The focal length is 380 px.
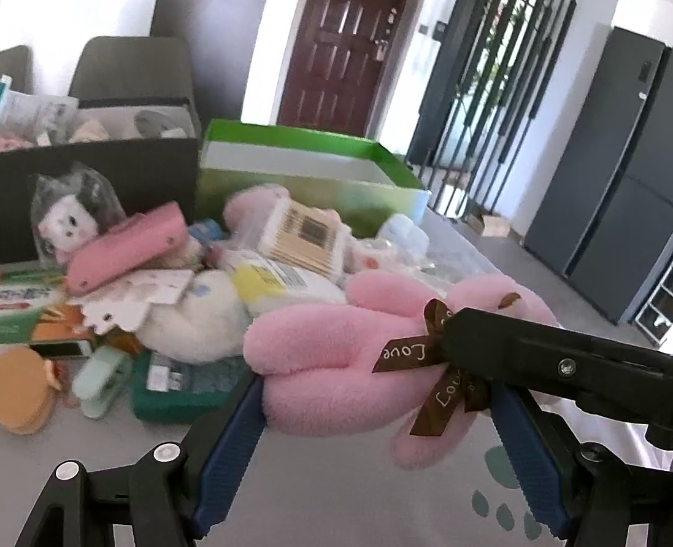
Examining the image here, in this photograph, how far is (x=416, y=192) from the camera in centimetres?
43.2

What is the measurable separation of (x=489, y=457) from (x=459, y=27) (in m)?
3.374

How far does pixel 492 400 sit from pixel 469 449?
0.558ft

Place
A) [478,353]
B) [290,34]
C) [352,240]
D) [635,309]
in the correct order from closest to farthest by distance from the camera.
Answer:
[478,353] → [352,240] → [635,309] → [290,34]

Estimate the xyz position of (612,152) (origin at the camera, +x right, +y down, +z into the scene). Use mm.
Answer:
(1587, -723, 1698)

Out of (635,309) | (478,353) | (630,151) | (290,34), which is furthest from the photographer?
(290,34)

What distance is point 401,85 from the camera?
9.802ft

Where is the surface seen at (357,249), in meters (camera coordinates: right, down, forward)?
(0.019, -0.021, 0.330)

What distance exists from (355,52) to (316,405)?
10.787ft

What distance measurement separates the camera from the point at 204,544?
0.508 feet

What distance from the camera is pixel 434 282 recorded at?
0.331 m

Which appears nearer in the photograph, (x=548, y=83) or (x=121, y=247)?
(x=121, y=247)

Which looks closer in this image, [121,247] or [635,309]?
[121,247]

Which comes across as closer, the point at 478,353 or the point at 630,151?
the point at 478,353

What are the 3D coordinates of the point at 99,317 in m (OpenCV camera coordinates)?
(-0.157, 0.028, 0.213)

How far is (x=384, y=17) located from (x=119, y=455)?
3.398 metres

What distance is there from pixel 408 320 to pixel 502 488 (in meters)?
0.184

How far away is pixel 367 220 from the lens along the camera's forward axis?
0.439 m

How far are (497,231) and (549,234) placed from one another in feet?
1.293

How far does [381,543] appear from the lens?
174 mm

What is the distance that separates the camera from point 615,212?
1746 millimetres

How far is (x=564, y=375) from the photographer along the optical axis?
0.076 meters

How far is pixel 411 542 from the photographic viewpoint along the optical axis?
176 mm
